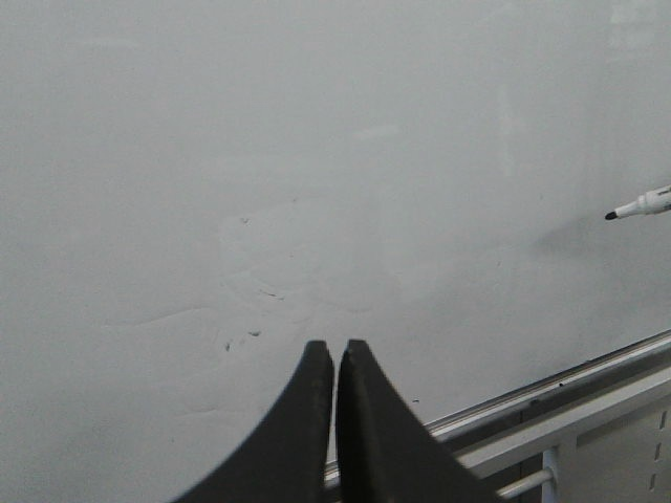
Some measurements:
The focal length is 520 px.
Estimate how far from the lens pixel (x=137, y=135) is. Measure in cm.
26.5
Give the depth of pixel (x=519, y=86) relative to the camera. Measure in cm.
34.3
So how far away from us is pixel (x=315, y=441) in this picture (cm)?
7.4
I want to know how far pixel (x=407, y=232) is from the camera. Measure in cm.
34.5
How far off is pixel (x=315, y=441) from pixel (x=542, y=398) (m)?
0.425
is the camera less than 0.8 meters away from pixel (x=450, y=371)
yes
